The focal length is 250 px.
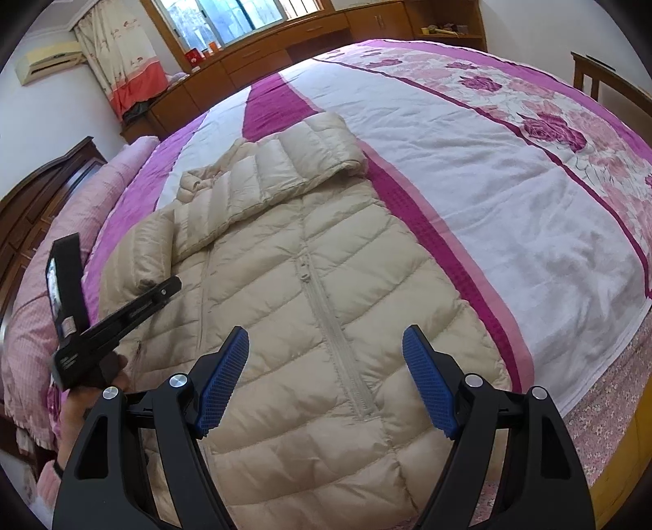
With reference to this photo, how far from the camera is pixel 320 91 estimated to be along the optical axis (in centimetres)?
55.2

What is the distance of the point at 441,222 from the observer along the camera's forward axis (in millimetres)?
214

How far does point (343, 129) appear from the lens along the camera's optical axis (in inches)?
11.54

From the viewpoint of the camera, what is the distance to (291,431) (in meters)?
0.137

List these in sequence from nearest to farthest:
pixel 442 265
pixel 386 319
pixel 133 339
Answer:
pixel 386 319
pixel 442 265
pixel 133 339

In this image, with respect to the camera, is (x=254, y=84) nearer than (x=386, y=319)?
No

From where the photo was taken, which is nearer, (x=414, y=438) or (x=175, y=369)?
(x=414, y=438)

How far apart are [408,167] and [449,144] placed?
0.243ft

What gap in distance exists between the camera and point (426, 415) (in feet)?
0.383

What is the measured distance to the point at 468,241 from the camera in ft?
0.636

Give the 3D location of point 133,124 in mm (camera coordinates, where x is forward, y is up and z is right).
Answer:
(1517, 1297, -1737)

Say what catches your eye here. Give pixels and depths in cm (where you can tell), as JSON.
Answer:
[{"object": "dark headboard", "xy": [40, 195]}, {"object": "rolled pink quilt", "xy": [37, 285]}, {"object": "bed cover", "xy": [489, 182], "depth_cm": 21.5}]

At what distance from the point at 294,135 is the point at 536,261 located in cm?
32.9

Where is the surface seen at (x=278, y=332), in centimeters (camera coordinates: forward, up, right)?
(18.7, -5.0, -3.5)

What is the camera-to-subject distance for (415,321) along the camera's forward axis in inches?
5.79

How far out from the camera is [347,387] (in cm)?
14.5

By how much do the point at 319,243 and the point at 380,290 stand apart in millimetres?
79

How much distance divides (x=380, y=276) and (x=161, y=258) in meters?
0.276
